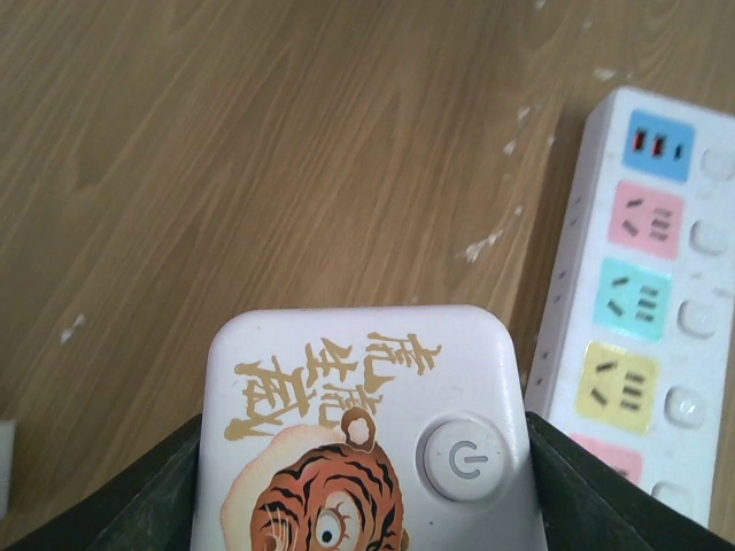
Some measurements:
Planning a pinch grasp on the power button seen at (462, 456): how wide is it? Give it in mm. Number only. 14
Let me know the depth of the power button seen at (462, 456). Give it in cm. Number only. 7.3
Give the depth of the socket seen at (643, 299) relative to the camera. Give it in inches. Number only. 8.2
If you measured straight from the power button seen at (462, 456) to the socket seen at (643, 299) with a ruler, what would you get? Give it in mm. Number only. 179
